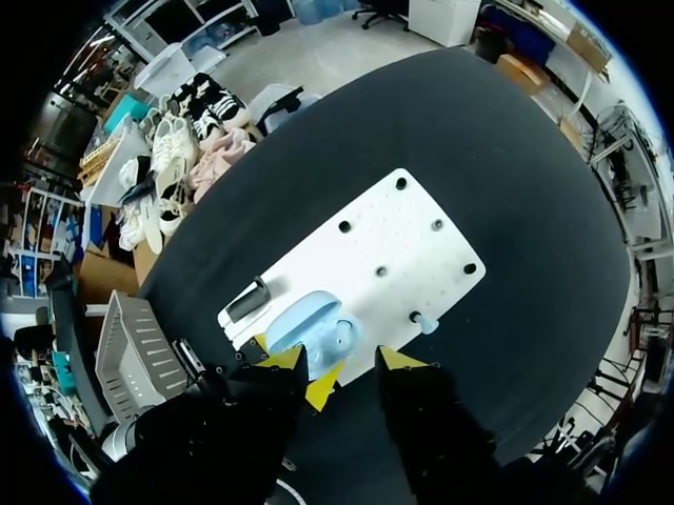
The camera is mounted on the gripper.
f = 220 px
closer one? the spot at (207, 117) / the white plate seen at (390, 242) The white plate seen at (390, 242).
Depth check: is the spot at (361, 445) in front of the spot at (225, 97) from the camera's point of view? Yes.
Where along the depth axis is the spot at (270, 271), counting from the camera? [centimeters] 24.6 cm.
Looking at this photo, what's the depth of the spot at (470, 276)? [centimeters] 21.6 cm.
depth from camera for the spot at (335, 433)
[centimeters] 22.7 cm.
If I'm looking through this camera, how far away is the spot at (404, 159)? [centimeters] 24.5 cm.
